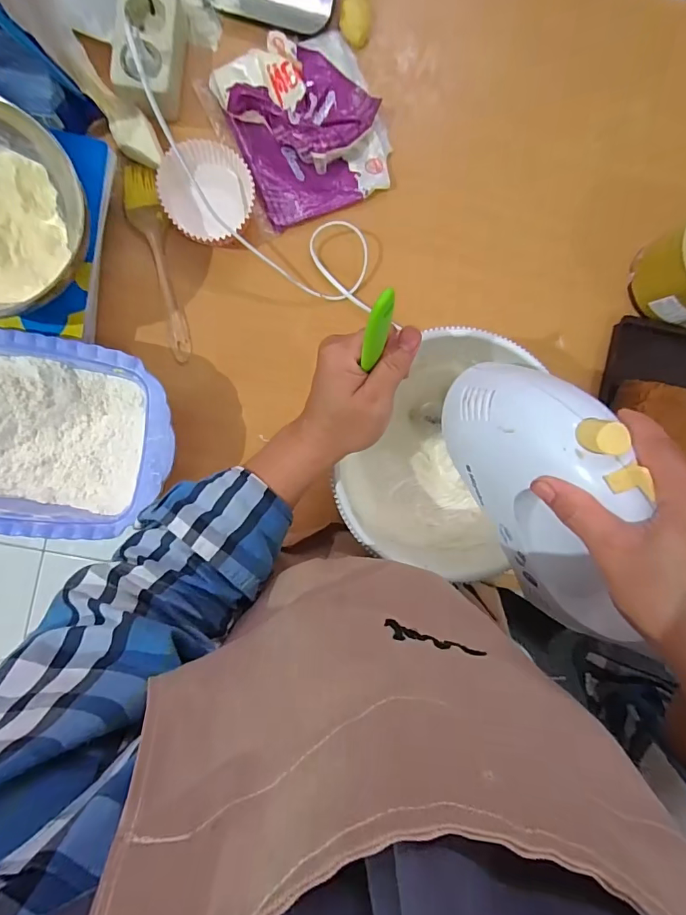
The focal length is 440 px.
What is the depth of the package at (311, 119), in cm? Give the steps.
Opposite edges: (269, 32), (346, 207)
Real size parallel to the image plane ≈ 19.9 cm
Size in the image = √((346 − 269)² + (207 − 32)²) = 191 px
Depth = focal length × real size / size in the image = 440 × 19.9 / 191 = 45.8 cm
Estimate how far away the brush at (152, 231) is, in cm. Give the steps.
Opposite edges: (131, 163), (184, 362)
Real size parallel to the image plane ≈ 21.8 cm
Size in the image = √((184 − 131)² + (362 − 163)²) = 206 px
Depth = focal length × real size / size in the image = 440 × 21.8 / 206 = 46.6 cm
